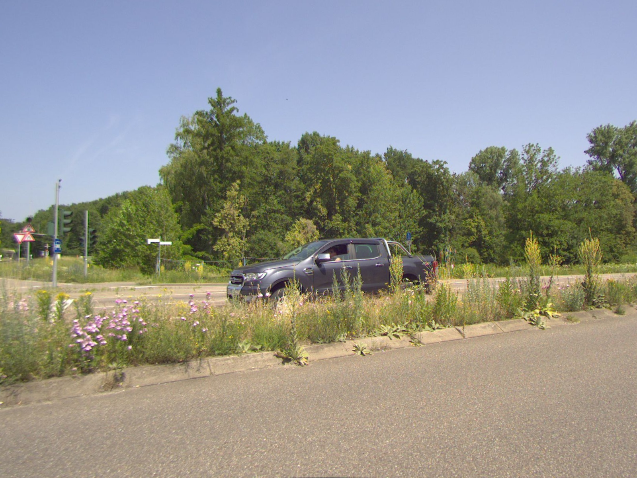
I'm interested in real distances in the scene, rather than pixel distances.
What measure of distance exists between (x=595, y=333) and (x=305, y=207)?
224ft

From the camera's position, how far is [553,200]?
173 feet

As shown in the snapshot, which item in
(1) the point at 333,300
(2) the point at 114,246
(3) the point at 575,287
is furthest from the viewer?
(2) the point at 114,246

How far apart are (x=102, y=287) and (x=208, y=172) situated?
126 feet

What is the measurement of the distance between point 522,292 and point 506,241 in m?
46.9

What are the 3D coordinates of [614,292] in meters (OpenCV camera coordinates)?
(7.25, 1.25, 9.36)

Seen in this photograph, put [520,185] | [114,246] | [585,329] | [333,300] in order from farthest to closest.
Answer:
[520,185] → [114,246] → [585,329] → [333,300]

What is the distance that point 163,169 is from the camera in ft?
176

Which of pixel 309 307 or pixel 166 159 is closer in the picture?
pixel 309 307

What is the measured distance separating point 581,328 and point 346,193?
1967 inches

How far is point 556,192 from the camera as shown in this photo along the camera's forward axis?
174ft

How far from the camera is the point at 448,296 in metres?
7.36

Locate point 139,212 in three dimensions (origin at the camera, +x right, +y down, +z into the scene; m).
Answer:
(-15.45, -2.23, 34.47)

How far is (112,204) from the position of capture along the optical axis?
36022 millimetres

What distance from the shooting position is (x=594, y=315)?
26.9ft

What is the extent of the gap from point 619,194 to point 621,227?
5.49 m

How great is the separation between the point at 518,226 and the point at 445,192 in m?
19.2

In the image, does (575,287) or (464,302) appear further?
(575,287)

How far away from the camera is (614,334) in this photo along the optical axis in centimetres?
654

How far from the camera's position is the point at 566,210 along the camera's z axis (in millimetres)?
55852

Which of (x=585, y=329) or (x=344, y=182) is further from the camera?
(x=344, y=182)

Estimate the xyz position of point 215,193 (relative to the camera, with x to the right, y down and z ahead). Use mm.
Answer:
(-12560, -5335, 48151)

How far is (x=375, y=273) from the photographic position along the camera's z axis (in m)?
9.09
